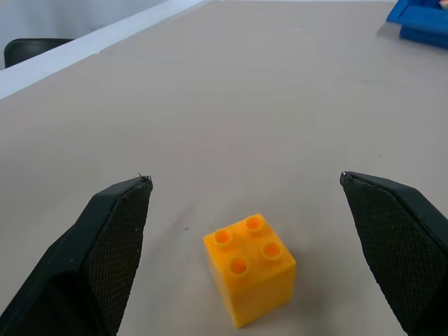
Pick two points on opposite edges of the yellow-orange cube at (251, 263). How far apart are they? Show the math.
Actual span ≈ 4.1 cm
Endpoints: (234, 223), (271, 309)
Span in the image = √((271 − 234)² + (309 − 223)²) = 94 px
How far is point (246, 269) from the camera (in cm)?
10.8
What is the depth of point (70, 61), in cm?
38.0
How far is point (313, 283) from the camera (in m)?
0.127
